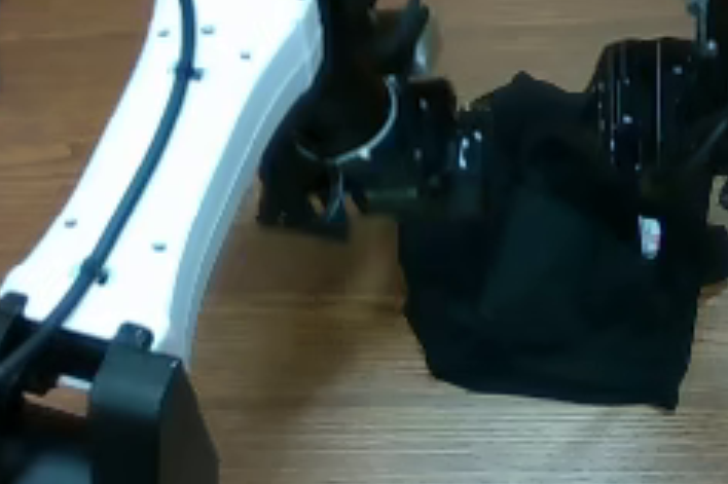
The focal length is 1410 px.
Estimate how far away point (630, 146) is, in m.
0.755
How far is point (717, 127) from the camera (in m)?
0.736
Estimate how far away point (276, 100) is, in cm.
58.0
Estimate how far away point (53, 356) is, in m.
0.512
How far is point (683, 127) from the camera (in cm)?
74.1
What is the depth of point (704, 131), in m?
0.744
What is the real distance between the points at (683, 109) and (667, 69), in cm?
2.3
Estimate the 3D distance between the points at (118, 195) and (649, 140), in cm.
31.5
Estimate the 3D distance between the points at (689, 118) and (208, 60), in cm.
28.8
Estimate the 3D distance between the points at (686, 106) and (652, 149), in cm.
3.0
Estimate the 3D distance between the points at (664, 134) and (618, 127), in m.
0.028
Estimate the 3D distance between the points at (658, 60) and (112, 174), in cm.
31.8
